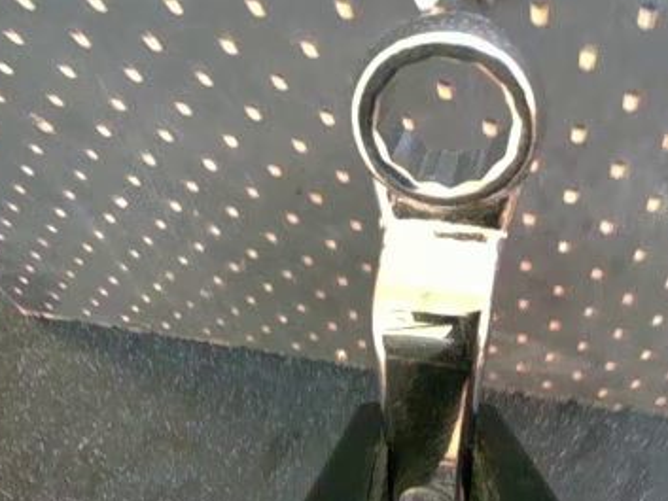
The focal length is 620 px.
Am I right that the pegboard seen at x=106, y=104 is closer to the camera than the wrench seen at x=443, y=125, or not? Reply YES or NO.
NO
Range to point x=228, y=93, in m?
That's 0.203 m.
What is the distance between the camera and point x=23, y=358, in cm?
38.7 cm from the camera.
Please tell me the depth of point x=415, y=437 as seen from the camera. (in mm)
About 84 mm.
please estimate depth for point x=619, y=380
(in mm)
268 mm from the camera.
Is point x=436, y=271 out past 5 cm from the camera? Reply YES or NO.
YES
